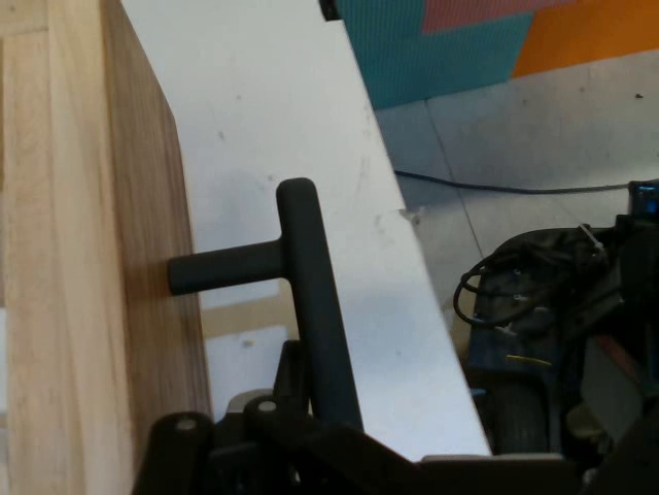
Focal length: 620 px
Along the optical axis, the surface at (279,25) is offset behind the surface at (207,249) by 5 centimeters.
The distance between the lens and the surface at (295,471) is 12 centimeters.
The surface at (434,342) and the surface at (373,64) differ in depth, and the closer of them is the surface at (434,342).
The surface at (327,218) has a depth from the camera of 30 centimeters.
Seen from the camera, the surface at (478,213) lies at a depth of 93 centimeters.
